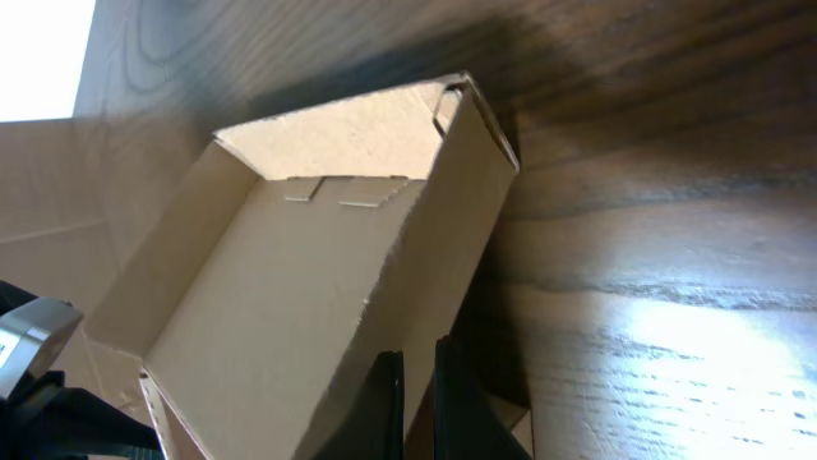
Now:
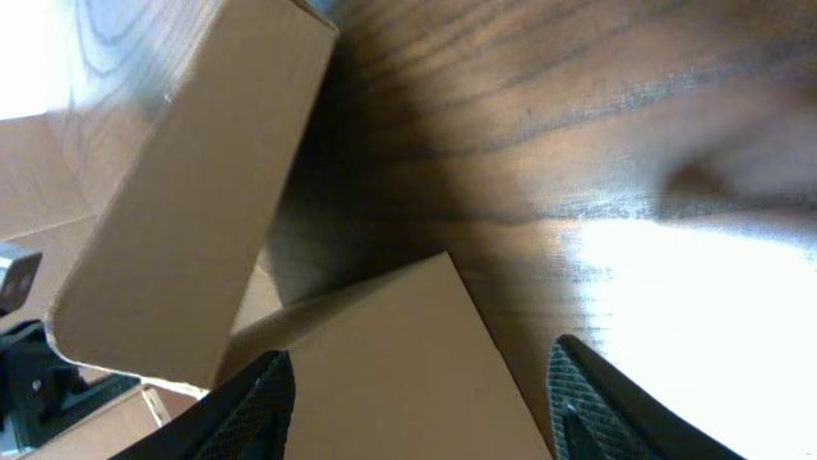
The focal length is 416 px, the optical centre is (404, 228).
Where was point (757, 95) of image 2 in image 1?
out of view
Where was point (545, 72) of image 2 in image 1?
[606, 155]
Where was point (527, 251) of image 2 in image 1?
[569, 319]
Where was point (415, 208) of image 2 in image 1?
hidden
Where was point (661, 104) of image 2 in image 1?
[722, 200]
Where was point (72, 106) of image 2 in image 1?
[103, 117]
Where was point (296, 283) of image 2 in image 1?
hidden
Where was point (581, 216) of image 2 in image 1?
[628, 293]
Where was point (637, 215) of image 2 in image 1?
[688, 300]
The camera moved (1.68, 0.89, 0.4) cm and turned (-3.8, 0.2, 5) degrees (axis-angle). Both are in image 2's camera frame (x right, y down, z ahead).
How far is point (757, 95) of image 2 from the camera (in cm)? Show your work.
Match in image 1: out of view, so can't triangulate
Depth by eye ≈ 8.6 cm
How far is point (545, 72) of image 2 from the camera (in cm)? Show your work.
Match in image 1: (606, 155)
Lens distortion: small
With the camera's turn undone = (606, 155) rotated by (3.8, -0.2, -5) degrees = (599, 109)
Disparity in x = 599 - 545 = 54 px
Pixels from centre = 599 - 404 = 195 px
Depth = (focal length · move right - pixels from centre · move ahead) / disparity = (416 · 1.68 - 195 · 0.4) / 54 = (698.88 - 78) / 54 = 620.88 / 54 = 11.5 cm
